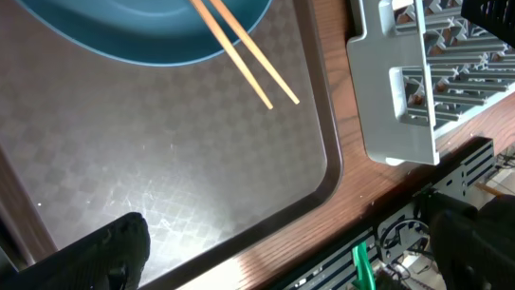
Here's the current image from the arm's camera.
- Do your fingertips sit left of the tray located at column 156, row 142? Format: JSON
- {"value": false}
- Moving 40 centimetres along the pointing direction, do the gripper's fingertips overshoot the tray located at column 156, row 142? Format: JSON
- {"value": true}
